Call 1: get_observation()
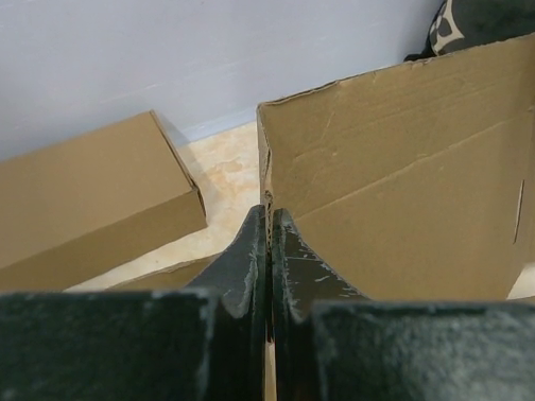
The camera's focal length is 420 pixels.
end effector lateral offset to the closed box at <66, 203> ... 24 cm to the left.
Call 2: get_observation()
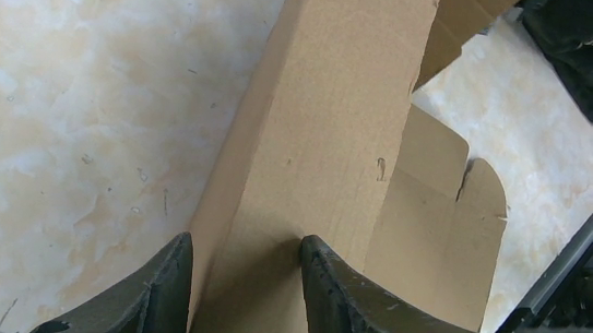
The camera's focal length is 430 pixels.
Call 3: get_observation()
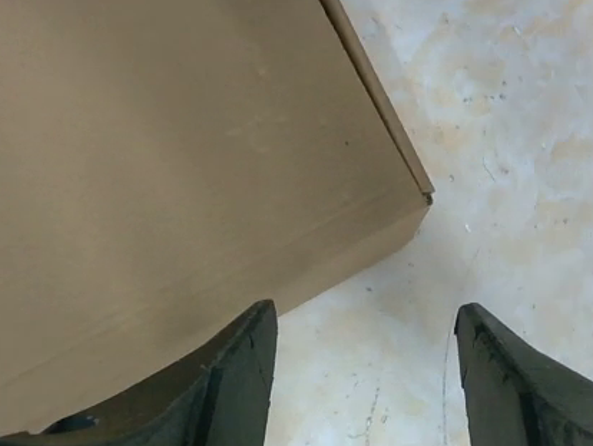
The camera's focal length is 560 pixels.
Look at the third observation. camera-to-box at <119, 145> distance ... 20 cm.
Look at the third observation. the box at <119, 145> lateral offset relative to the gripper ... 9 cm to the left.
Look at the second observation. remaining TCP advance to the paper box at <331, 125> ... 4 cm.
